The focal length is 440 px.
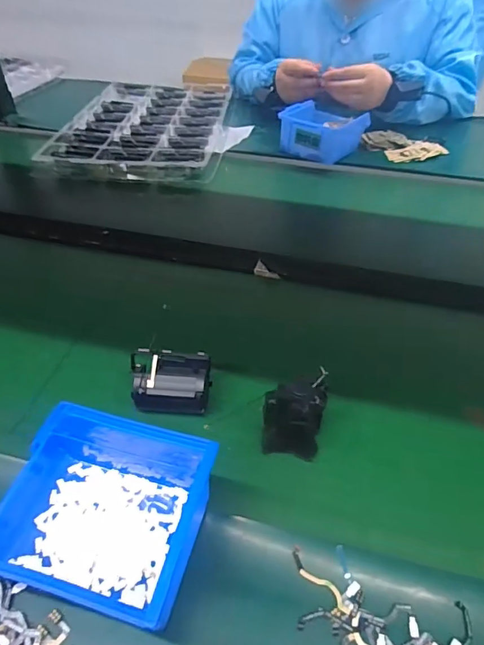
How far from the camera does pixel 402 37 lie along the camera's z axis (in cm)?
92.0

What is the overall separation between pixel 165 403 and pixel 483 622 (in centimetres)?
27.2

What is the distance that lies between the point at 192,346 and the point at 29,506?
0.897 feet

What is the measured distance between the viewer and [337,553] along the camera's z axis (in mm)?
307

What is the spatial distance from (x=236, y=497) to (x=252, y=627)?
0.278 ft

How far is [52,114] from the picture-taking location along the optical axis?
1018mm

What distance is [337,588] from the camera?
29.0cm

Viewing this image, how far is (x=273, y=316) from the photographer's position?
58.1cm

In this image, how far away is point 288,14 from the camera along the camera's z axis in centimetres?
98.9

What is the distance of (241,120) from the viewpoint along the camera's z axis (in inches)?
39.60

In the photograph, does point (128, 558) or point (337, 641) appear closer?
point (337, 641)

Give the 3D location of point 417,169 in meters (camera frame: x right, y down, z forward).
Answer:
(0.313, -0.273, 0.788)

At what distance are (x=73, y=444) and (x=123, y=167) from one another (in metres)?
0.525

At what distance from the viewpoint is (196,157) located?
2.475 ft

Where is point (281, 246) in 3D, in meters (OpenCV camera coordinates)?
(0.071, -0.136, 0.787)

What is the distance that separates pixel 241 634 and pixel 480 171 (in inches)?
39.41

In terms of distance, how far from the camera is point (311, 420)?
38.7cm

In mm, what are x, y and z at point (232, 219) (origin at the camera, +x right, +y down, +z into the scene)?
(-16, -181, 770)

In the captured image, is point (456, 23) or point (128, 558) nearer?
point (128, 558)

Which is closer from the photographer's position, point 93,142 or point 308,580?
point 308,580

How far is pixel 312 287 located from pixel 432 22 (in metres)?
0.712

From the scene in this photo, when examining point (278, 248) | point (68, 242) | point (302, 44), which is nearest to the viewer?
point (68, 242)

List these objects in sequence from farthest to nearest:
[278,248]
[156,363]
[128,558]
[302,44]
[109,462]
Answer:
[302,44] > [278,248] > [156,363] > [109,462] > [128,558]
